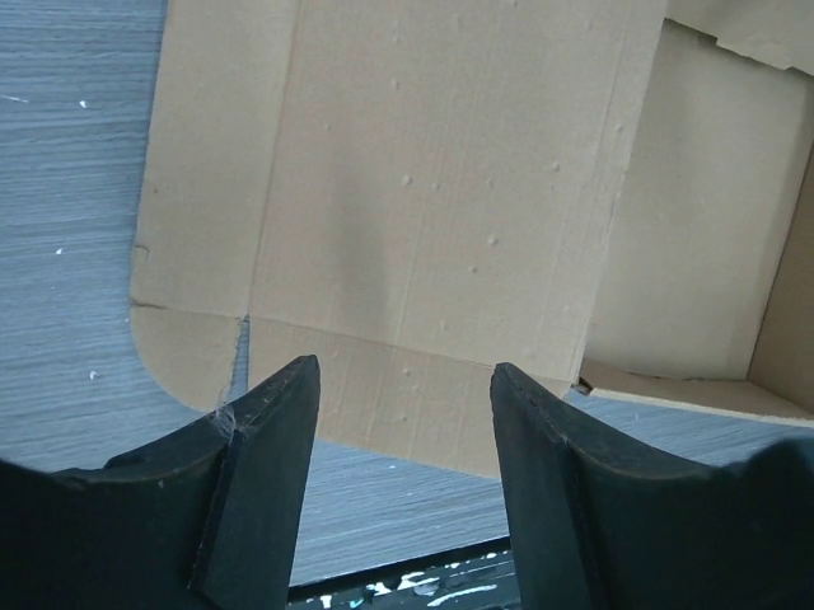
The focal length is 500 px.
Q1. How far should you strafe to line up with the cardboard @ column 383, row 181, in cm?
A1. 1.1 centimeters to the left, roughly.

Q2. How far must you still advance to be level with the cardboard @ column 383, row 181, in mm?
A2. 128 millimeters from the fingertips.

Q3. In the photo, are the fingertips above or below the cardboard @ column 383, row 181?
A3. The fingertips appear below the cardboard @ column 383, row 181 in the photo.

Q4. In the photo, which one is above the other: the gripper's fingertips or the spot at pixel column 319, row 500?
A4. The gripper's fingertips appear above the spot at pixel column 319, row 500 in the photo.

